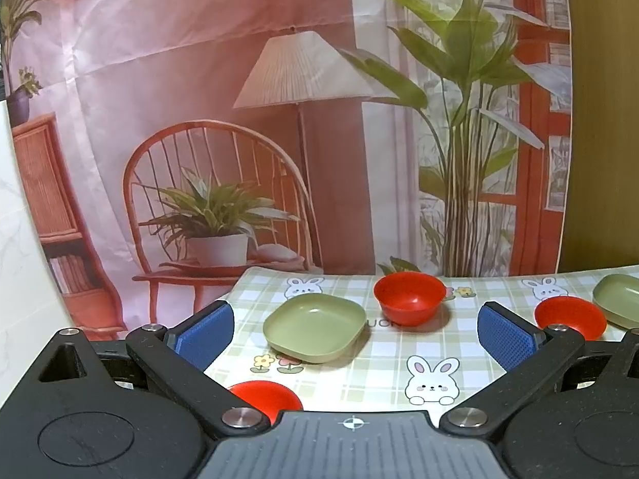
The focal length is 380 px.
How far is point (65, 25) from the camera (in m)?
0.57
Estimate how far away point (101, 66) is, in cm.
61.3
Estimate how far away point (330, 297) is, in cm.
64.2
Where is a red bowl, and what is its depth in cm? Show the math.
Pixel: (411, 298)
Edge pixels: (377, 299), (442, 299)
Size in pixels = 442 - 377 = 65 px
Physical size ≈ 11.1 cm
Depth = focal length · physical size / size in pixels = 380 · 11.1 / 65 = 64.9 cm
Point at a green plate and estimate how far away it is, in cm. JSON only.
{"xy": [311, 326], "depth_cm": 60.5}
